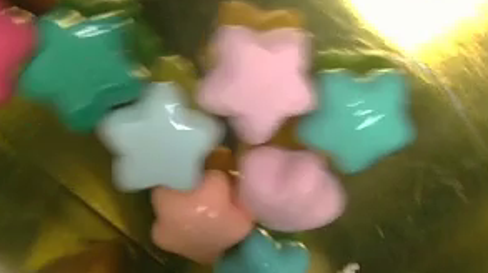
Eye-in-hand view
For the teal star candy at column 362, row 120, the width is 2.3 centimetres.
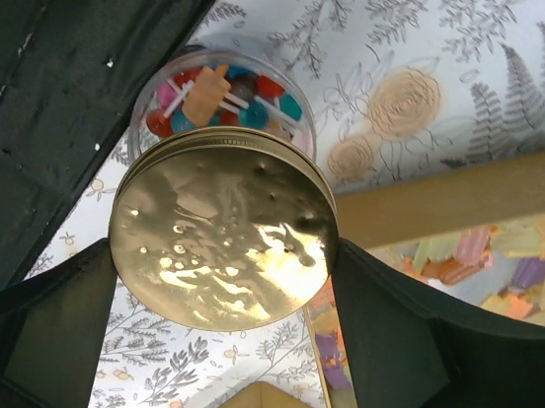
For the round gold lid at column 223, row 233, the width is 7.6 centimetres.
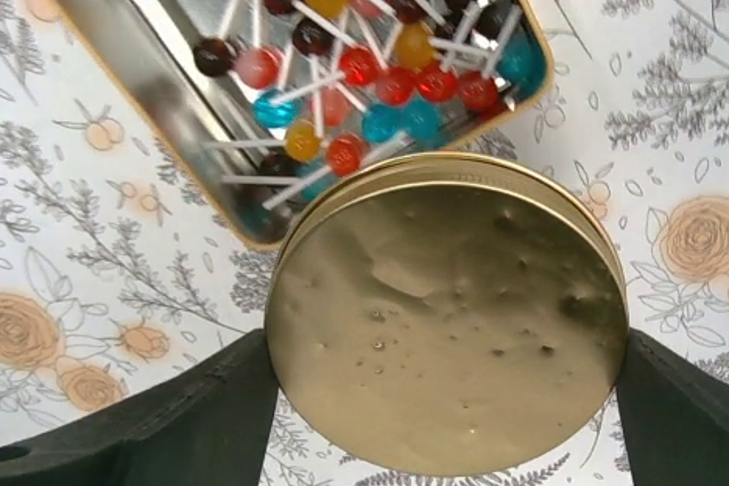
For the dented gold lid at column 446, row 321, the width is 7.7 centimetres.
